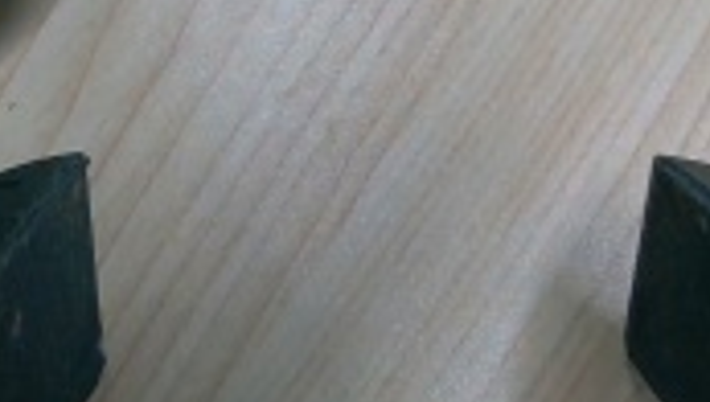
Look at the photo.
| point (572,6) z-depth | 13 centimetres |
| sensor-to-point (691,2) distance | 13 centimetres |
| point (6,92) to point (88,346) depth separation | 3 centimetres |
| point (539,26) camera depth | 13 centimetres |
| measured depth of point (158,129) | 12 centimetres |
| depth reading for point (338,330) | 11 centimetres |
